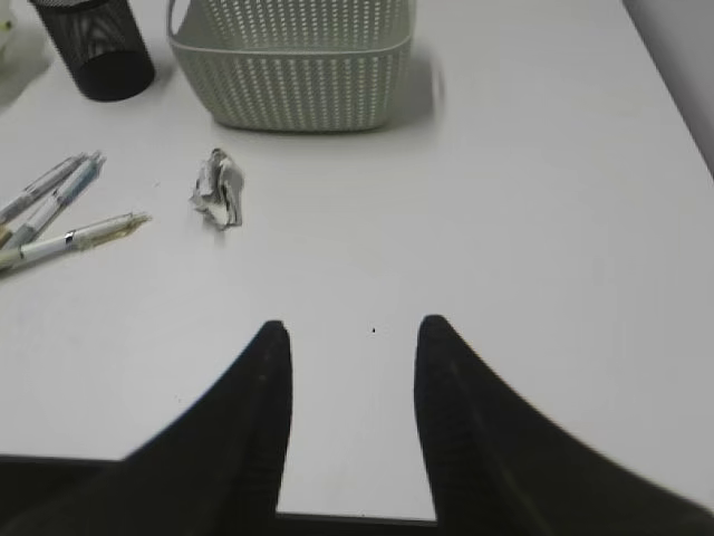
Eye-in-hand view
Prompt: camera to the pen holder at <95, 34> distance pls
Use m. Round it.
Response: 0.49

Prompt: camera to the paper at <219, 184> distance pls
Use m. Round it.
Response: 0.44

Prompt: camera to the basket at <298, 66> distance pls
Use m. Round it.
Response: 0.43

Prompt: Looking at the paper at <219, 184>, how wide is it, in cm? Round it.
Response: 4

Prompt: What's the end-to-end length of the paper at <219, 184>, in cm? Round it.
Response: 6

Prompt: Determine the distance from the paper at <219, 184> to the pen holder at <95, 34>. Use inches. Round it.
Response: 8

